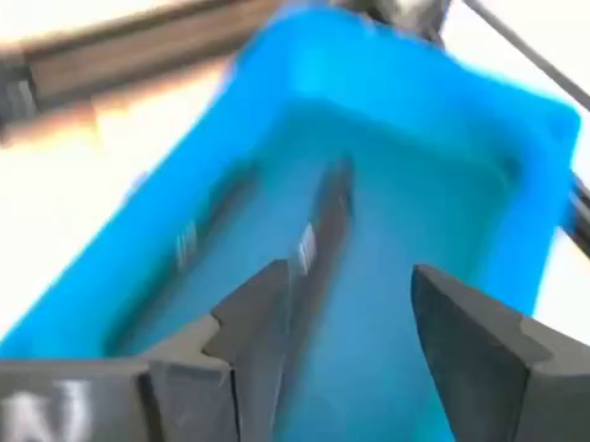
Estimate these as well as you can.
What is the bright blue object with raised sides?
A tray or bin.
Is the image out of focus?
Yes, the image is visibly blurred.
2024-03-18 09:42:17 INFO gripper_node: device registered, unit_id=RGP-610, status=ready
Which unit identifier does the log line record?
RGP-610
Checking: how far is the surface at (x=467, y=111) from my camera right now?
250 mm.
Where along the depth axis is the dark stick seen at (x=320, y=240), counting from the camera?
237 mm.
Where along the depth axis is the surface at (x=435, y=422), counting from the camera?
186 mm.
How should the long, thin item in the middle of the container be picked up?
Gently, with the jaws across its narrow width.
